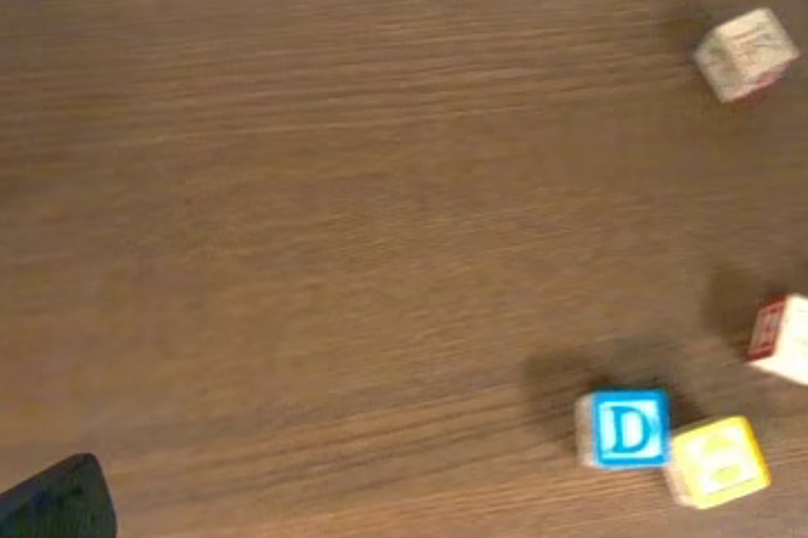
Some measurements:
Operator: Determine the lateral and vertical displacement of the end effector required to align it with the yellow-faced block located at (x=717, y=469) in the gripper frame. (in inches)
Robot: Move the gripper 4.0 in right and 5.7 in down.
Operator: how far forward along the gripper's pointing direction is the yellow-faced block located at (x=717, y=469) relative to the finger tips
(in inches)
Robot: Around 6.0 in forward.
